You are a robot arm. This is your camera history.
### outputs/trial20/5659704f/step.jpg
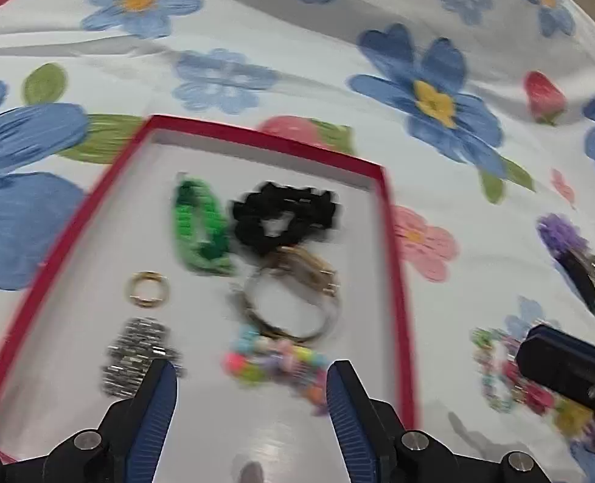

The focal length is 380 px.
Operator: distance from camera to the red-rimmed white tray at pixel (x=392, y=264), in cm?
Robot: It's 26.3 centimeters away.
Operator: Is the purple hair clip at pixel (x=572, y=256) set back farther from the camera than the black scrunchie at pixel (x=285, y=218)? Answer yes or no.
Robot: yes
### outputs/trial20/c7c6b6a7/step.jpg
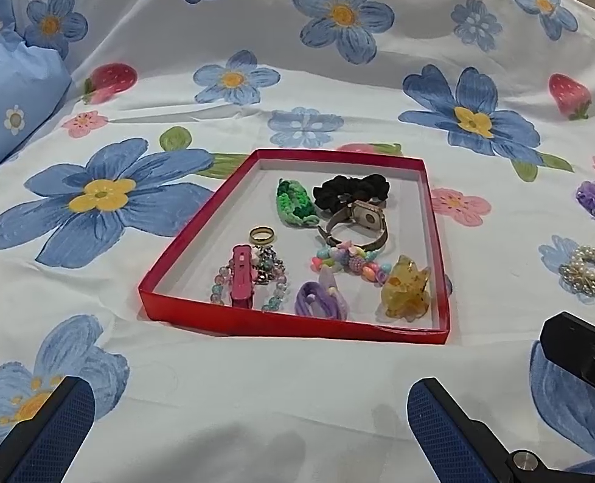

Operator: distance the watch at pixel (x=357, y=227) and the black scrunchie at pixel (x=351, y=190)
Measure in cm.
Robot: ~5.0 centimeters
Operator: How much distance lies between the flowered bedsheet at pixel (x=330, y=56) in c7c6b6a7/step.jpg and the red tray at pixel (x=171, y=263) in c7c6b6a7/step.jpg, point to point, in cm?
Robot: Close to 48.7 centimeters.
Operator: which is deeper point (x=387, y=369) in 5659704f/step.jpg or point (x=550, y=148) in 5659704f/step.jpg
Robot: It's point (x=550, y=148) in 5659704f/step.jpg.
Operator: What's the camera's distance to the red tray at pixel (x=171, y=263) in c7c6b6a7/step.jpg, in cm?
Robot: Roughly 29.2 centimeters.
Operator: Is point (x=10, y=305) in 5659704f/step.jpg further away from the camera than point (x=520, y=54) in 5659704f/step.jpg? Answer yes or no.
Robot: no
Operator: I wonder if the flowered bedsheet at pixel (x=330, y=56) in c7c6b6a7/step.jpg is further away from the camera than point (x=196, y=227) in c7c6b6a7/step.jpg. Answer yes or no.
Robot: yes
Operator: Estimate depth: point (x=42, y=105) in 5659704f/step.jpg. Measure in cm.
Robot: About 27.4 centimeters from the camera.
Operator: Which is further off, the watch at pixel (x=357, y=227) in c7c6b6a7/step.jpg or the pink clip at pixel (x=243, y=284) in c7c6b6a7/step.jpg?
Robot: I think the watch.
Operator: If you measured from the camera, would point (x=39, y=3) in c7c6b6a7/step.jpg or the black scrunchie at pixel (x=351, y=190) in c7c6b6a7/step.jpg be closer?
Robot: The black scrunchie at pixel (x=351, y=190) in c7c6b6a7/step.jpg is nearer.
